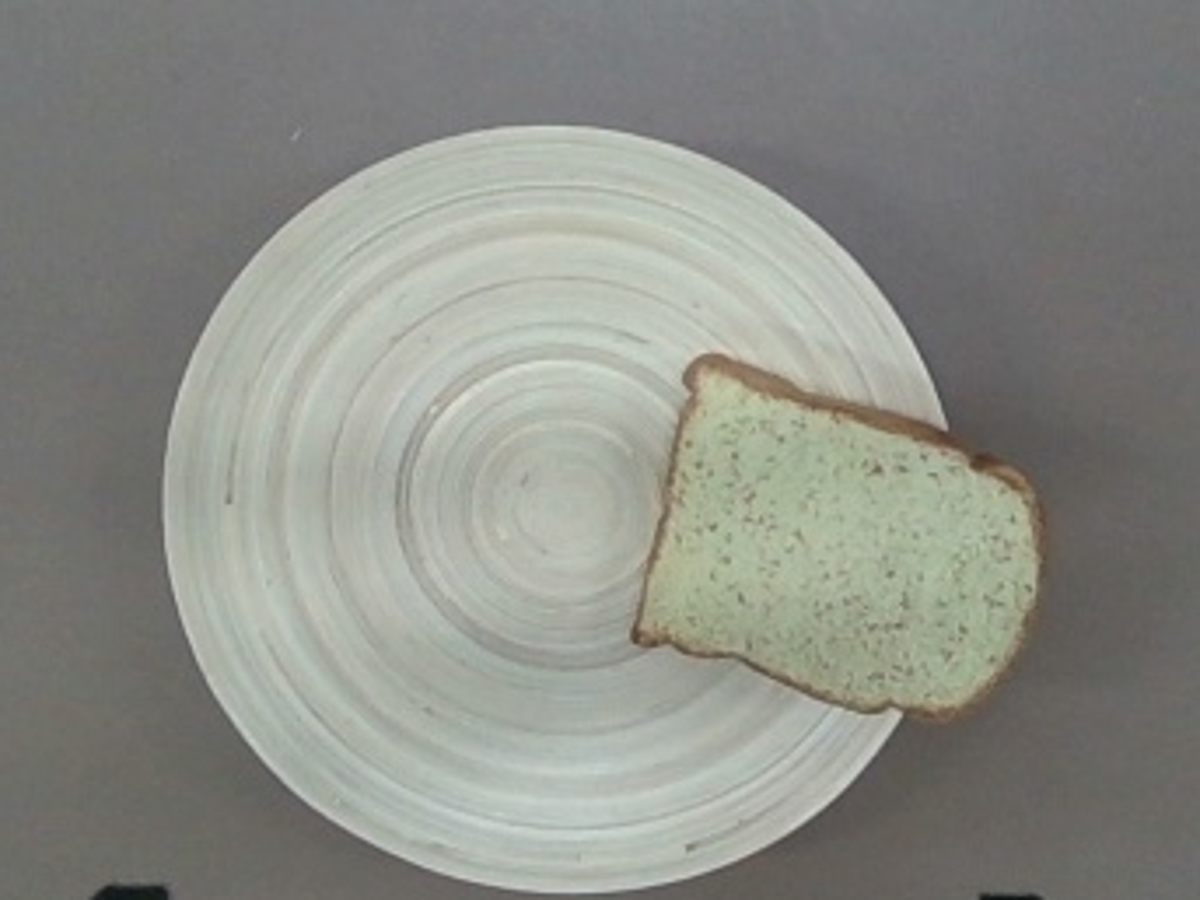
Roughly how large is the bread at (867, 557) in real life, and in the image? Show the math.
Actual size ≈ 14.0 cm
Opposite edges: (667, 495), (1035, 609)
Size in the image = √((1035 - 667)² + (609 - 495)²) = 385 px
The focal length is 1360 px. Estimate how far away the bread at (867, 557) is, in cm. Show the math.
Depth = focal length × actual size / size in the image = 1360 × 14.0 / 385 = 49.5 cm
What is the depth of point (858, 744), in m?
0.530
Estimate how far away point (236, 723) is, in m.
0.539
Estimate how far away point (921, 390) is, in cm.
49.6
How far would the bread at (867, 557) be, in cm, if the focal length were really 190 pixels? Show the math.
Depth = focal length × actual size / size in the image = 190 × 14.0 / 385 = 6.9 cm
